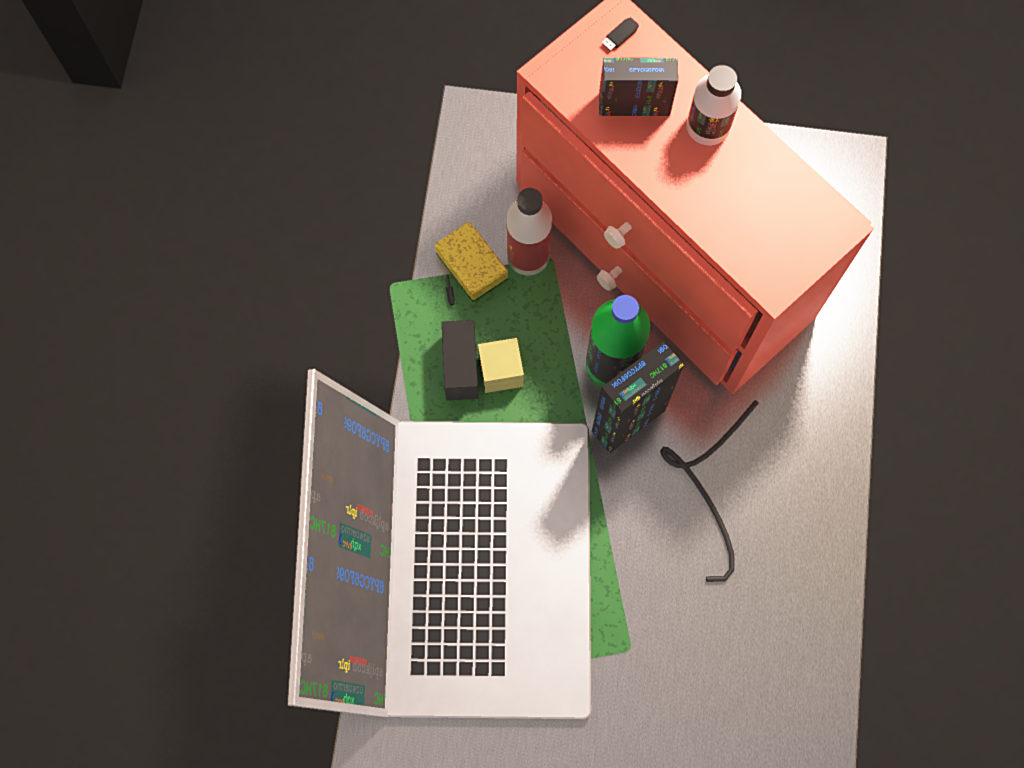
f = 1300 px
Is the bottle at (616, 338) more distant from the camera than 2.9 m?
Nope
distance camera the box at (459, 360)
Answer in m. Reply in plain English.
Somewhere near 1.60 m.
the depth at the block at (501, 365) (m)? Reply in plain English.
Looks like 1.61 m.
How much more distant than pixel (502, 593) is pixel (386, 350) (m)? Reply in plain English.
1.00 m more distance.
Distance, pixel (386, 350) to the block at (501, 365) (m)? Reply in plain English.
Close to 0.98 m.
is pixel (289, 436) behind pixel (637, 260) depth-wise
Yep
Report the depth value at pixel (378, 451). Answer in m. Reply in plain English.
Around 1.56 m.
What's the distance to pixel (401, 601) from the camera position (m)? Reply in plain English.
I'd estimate 1.56 m.
